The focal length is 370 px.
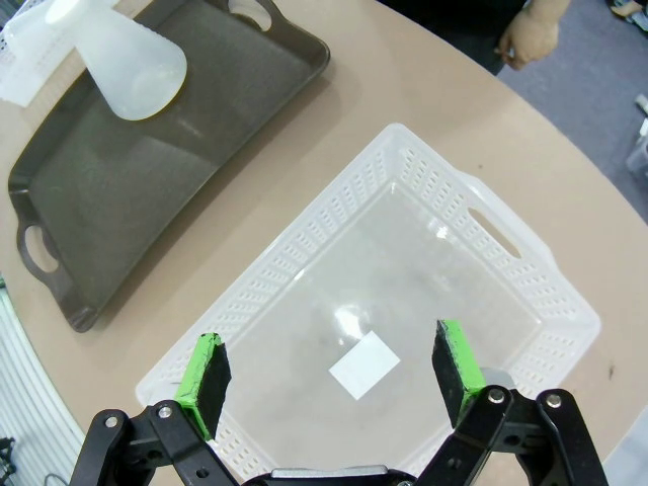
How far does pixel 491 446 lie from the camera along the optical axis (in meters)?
0.07

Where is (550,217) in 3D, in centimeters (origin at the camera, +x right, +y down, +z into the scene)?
(20.7, -3.2, 29.2)

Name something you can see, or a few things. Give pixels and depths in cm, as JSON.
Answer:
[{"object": "tray", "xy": [61, 203], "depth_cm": 37.3}]

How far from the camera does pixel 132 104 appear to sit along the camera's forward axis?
325 millimetres

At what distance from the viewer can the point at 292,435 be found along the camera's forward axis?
11.78 inches

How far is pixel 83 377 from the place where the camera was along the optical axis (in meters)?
0.34

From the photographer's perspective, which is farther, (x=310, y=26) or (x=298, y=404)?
(x=310, y=26)

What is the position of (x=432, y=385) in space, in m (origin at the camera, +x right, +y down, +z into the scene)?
(0.092, 0.114, 0.289)

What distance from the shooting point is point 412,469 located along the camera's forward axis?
0.897 ft

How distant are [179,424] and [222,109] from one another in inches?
13.21

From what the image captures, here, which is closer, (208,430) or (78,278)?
(208,430)

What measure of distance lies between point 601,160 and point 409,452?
1.44 m

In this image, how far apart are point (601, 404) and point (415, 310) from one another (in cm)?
21.9

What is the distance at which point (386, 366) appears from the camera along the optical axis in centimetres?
29.7

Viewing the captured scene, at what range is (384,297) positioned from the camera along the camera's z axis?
1.000ft

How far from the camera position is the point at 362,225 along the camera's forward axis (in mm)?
315

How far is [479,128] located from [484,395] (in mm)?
292

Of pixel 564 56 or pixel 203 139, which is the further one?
pixel 564 56
